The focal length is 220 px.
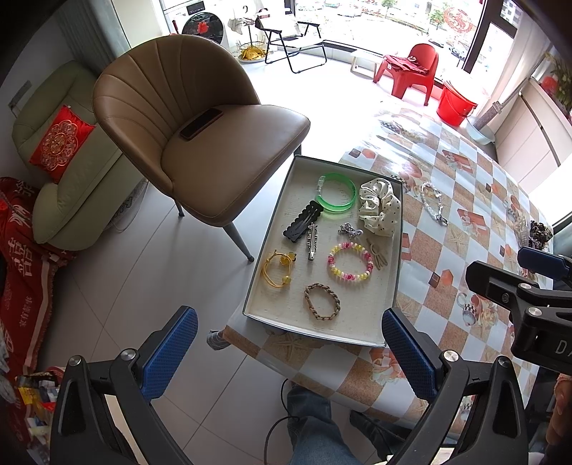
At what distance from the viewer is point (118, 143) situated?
414 mm

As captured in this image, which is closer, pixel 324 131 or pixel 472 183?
pixel 472 183

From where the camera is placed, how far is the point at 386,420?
0.255 m

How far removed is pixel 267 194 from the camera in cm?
106.3

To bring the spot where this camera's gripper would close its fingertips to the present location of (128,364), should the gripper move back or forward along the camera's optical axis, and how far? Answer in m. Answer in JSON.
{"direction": "back", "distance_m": 0.072}

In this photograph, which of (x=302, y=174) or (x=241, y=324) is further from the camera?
(x=302, y=174)

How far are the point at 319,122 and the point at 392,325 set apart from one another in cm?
143.5

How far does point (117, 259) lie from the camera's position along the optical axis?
97.9 cm

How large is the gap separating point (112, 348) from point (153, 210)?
822mm

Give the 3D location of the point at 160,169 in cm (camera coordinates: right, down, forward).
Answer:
(-39.0, -22.8, 56.2)

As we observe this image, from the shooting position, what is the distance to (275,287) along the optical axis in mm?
337

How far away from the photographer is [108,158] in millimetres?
752

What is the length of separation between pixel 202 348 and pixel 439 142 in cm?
113.1

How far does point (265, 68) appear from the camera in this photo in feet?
5.193

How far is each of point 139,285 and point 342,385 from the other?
1.067m

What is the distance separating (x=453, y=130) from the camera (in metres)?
0.460

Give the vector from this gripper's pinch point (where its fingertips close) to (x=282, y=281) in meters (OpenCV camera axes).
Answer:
(-0.009, 0.021, 0.202)

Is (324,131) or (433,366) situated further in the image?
(324,131)

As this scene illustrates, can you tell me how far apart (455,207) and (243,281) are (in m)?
0.825

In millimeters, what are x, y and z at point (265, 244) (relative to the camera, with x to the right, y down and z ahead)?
(-35, 0, 337)

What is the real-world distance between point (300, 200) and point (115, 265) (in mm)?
1174

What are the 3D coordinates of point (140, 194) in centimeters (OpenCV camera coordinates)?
(-91.2, -30.5, 111.2)

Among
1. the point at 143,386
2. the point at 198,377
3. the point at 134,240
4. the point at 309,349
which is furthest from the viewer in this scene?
the point at 134,240

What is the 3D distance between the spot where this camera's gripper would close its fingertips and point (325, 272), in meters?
0.220

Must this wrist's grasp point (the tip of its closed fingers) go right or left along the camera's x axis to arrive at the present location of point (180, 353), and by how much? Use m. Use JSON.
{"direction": "left", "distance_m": 0.051}

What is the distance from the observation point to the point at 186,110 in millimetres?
667

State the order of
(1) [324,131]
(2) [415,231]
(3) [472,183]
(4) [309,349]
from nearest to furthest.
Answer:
(4) [309,349] → (2) [415,231] → (3) [472,183] → (1) [324,131]
